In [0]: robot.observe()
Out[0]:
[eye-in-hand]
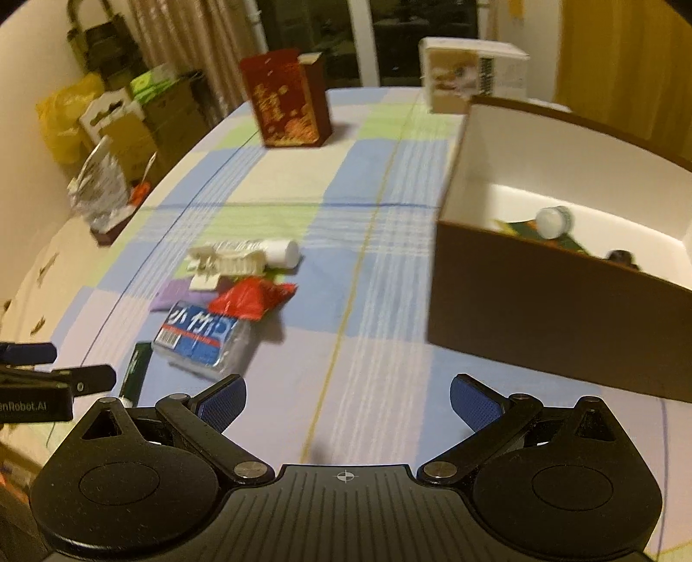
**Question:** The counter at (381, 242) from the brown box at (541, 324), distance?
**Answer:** Best guess: 19.1 cm.

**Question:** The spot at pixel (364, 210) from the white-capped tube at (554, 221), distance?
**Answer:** Around 21.3 cm, point to point.

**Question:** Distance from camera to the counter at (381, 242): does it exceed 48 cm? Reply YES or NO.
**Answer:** NO

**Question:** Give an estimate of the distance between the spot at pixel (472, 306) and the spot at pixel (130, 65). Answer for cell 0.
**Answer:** It's about 232.8 cm.

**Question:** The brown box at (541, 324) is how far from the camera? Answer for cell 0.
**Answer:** It's about 17.8 cm away.

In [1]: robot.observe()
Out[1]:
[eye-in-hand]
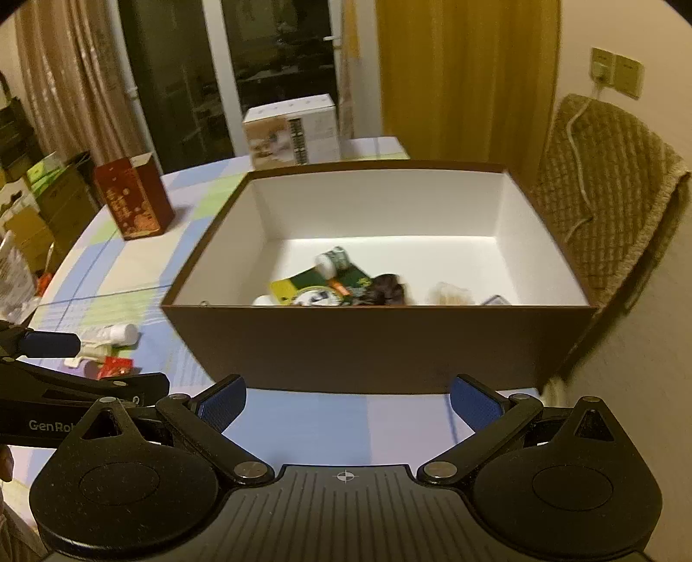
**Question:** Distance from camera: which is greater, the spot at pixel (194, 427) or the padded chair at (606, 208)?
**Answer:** That would be the padded chair at (606, 208).

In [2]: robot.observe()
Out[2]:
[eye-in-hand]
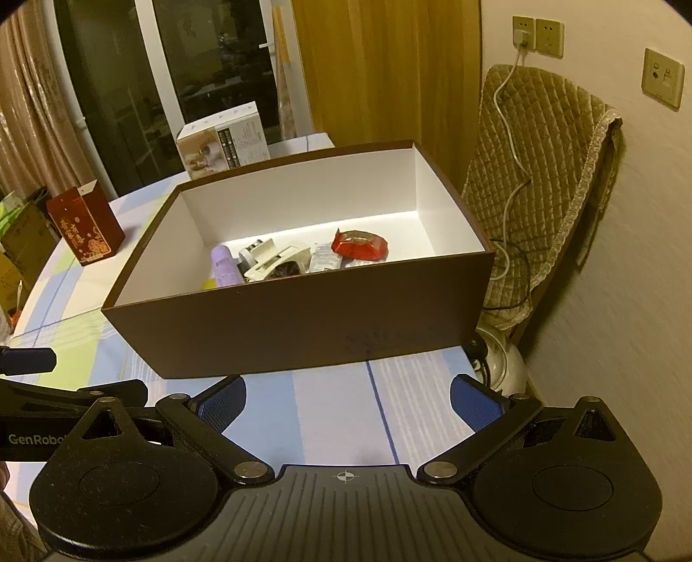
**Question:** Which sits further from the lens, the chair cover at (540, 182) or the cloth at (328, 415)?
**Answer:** The farther one is the chair cover.

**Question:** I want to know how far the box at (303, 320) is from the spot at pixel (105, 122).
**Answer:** I'd say 213.5 cm.

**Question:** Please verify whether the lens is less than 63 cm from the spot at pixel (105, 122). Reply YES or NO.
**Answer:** NO

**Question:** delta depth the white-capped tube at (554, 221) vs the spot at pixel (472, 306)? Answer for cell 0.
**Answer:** 7.9 cm.

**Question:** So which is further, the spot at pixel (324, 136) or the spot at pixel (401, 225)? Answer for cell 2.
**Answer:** The spot at pixel (324, 136) is the farther one.

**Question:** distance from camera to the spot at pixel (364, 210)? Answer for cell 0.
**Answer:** Around 36.7 cm.

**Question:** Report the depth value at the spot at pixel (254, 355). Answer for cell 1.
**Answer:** 26.5 cm from the camera.

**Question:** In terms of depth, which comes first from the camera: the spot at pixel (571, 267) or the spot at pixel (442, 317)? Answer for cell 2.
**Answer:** The spot at pixel (442, 317) is closest.

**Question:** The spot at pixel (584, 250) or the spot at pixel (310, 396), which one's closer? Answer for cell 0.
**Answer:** The spot at pixel (310, 396) is in front.

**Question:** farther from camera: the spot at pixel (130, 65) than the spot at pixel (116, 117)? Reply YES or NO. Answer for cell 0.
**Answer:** YES

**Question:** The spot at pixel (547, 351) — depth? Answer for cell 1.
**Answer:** Its depth is about 23.2 cm.

